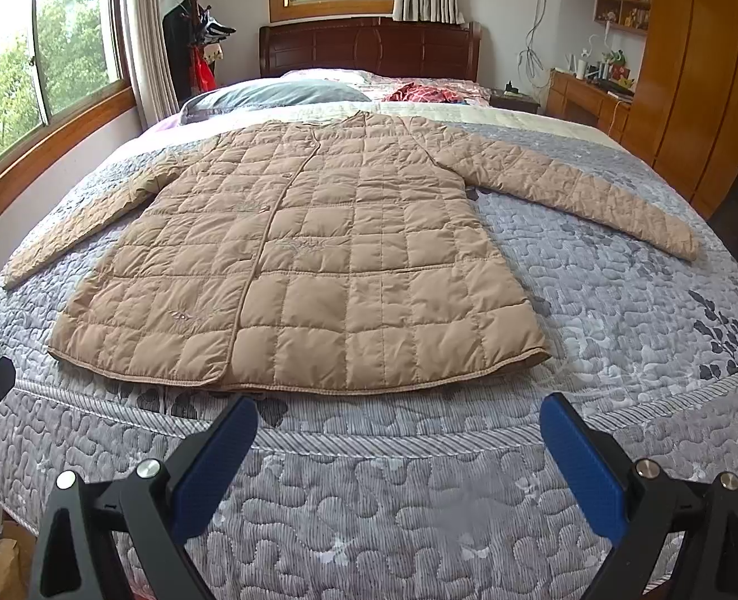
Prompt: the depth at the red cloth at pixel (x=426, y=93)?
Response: 60.4 inches.

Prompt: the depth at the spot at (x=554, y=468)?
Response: 7.7 inches.

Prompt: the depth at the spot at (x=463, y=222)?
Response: 13.7 inches.

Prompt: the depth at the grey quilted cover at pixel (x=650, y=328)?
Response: 10.6 inches.

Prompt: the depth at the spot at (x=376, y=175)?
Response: 17.1 inches.

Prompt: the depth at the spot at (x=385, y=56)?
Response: 87.7 inches.

